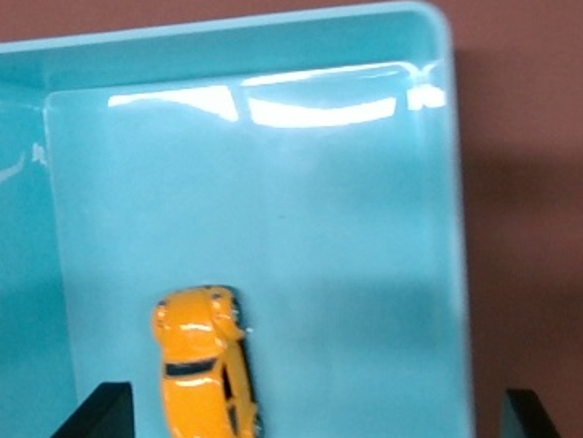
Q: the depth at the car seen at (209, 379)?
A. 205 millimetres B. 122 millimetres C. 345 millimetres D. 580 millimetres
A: C.
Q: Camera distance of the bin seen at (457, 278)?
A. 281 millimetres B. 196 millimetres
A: A.
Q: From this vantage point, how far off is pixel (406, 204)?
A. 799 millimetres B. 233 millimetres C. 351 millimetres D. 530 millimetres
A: C.
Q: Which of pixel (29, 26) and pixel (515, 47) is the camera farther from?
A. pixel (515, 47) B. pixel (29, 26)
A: B.
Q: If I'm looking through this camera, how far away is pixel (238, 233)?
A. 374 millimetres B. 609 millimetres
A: A.
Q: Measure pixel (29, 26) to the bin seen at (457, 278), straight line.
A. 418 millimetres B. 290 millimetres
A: B.
